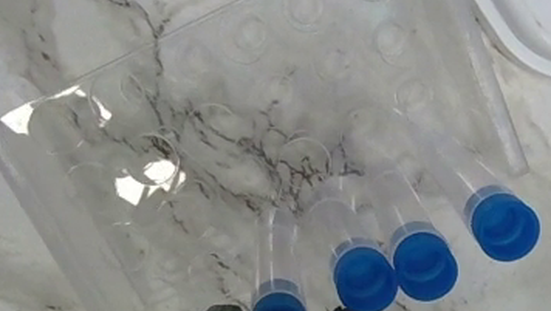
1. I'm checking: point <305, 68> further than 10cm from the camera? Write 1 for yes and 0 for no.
1
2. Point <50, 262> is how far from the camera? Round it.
23cm
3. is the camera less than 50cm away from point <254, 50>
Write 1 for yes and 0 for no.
1
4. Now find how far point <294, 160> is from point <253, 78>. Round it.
3cm
